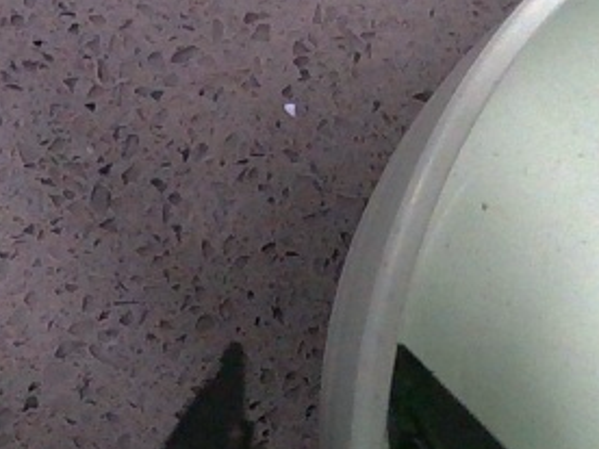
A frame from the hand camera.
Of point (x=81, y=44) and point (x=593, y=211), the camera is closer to point (x=81, y=44).
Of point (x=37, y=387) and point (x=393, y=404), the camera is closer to point (x=393, y=404).
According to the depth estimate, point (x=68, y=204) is 12.4 cm from the camera.
